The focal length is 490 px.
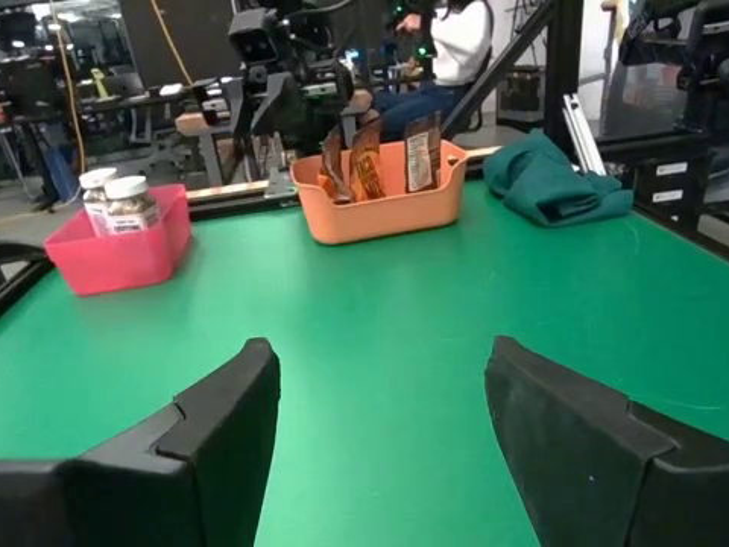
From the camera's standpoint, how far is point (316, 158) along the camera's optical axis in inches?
26.12

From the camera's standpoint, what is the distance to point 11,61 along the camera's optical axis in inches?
148.38

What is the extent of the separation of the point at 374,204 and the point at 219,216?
29.8 centimetres

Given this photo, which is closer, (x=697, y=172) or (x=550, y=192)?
(x=550, y=192)

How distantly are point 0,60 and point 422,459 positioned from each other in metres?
4.988

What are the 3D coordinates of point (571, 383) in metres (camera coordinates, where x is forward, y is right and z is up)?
(0.082, 0.034, -0.018)

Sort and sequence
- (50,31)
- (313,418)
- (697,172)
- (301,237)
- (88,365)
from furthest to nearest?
(50,31) > (697,172) > (301,237) > (88,365) > (313,418)

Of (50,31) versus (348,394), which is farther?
(50,31)

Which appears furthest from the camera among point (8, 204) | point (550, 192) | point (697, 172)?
point (8, 204)

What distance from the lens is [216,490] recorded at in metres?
0.065

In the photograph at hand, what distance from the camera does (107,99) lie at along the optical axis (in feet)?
13.698

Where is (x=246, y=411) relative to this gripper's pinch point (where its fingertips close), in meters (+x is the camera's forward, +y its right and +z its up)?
(-0.033, -0.022, -0.002)

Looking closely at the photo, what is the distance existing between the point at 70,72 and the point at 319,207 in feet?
15.305

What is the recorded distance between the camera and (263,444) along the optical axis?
3.47 inches

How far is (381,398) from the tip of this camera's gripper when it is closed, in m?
0.237

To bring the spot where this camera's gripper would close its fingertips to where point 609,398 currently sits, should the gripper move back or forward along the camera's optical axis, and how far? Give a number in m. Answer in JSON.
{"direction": "back", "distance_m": 0.034}

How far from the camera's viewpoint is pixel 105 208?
54.9 cm

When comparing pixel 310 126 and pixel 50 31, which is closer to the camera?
pixel 310 126

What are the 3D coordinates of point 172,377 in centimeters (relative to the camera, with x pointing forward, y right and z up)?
(38.6, -15.5, -8.4)

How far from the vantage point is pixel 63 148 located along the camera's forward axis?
4454mm

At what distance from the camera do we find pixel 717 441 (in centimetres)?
6.5

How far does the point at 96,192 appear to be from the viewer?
0.592 metres

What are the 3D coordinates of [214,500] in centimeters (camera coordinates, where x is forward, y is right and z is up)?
(6.4, -2.0, -3.1)

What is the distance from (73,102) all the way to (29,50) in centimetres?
53.3

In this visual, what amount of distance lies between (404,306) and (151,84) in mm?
4440

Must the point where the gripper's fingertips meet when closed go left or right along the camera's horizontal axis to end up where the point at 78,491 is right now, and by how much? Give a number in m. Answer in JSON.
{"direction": "left", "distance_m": 0.025}

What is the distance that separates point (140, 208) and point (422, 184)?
13.05 inches
